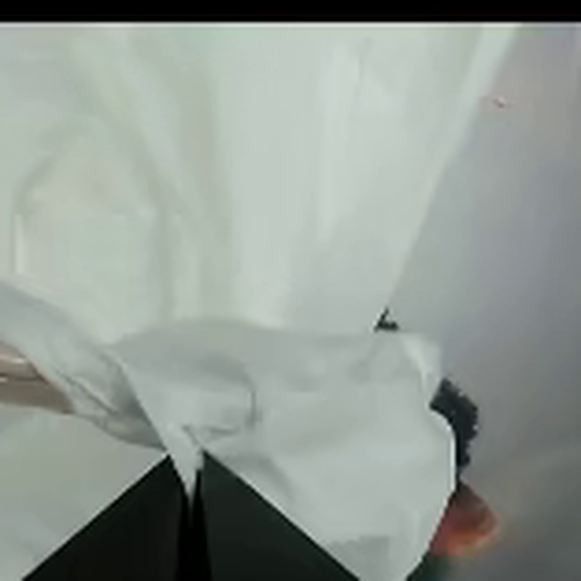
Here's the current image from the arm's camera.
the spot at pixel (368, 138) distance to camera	46.1 cm
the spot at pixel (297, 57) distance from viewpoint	45.3 cm
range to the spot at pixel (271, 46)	44.9 cm
